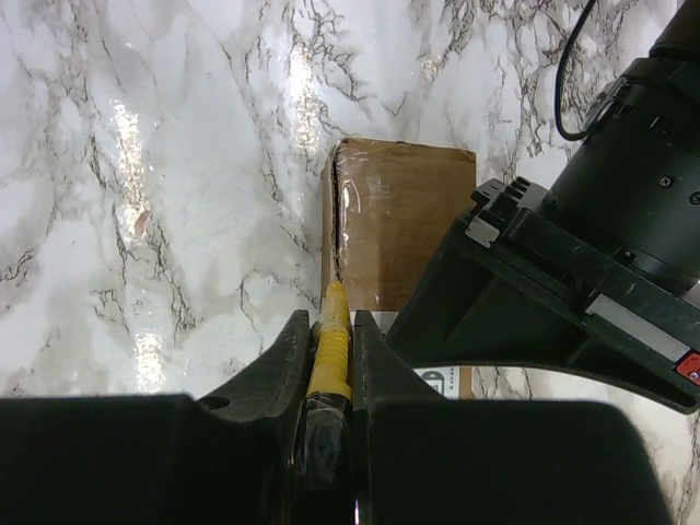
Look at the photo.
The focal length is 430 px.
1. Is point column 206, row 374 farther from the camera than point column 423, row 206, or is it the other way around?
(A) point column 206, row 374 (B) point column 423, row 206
(A) point column 206, row 374
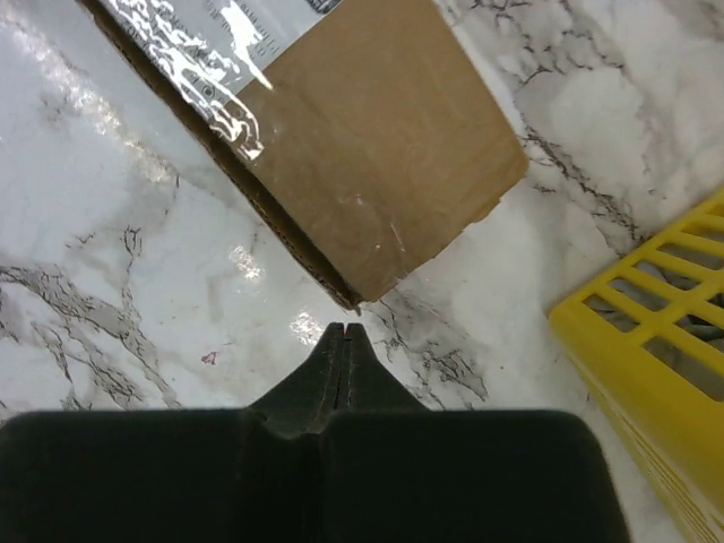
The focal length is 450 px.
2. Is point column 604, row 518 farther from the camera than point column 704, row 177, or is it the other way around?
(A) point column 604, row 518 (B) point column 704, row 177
(B) point column 704, row 177
